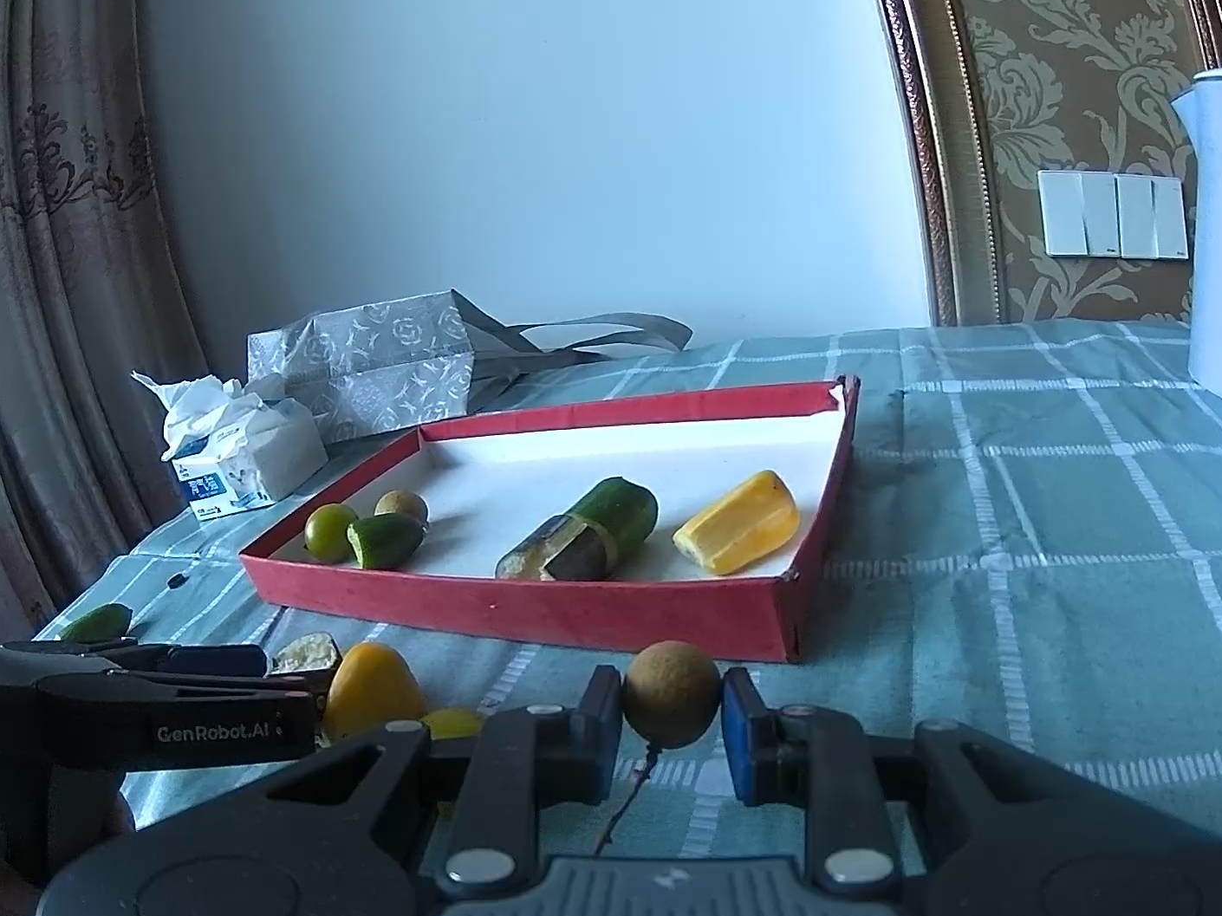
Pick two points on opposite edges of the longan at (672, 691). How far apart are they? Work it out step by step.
Physical span ≈ 2.2 cm
Edges: (672, 641), (672, 749)
Apparent span = 749 - 641 = 108 px
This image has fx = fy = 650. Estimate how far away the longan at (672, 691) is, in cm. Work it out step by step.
Depth = focal length × physical span / apparent span = 650 × 2.2 / 108 = 13.2 cm
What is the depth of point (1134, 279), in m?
0.514
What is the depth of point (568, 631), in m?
0.235
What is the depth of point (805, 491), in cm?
31.3
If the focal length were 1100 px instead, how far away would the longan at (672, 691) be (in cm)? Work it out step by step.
Depth = focal length × physical span / apparent span = 1100 × 2.2 / 108 = 22.4 cm
